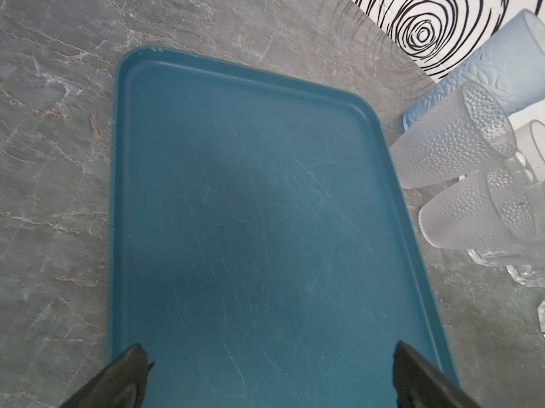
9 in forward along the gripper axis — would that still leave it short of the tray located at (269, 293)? No.
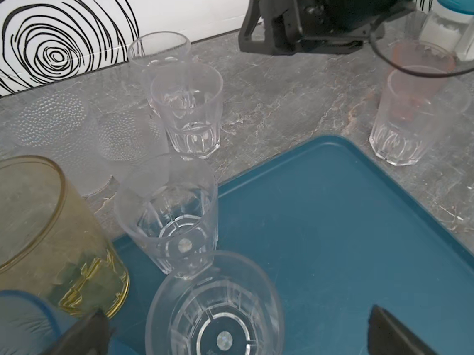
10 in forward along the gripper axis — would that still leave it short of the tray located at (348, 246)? No.
